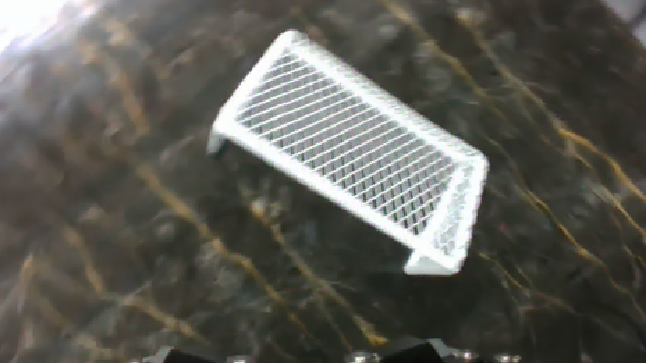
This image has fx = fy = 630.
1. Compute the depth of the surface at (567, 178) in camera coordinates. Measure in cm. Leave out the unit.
33.0
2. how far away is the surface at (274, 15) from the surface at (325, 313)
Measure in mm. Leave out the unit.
146
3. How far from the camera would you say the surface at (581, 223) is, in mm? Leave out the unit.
328
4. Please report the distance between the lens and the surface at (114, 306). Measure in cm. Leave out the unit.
27.3
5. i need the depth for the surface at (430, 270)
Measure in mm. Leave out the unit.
271
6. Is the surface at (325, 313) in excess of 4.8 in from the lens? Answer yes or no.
Yes
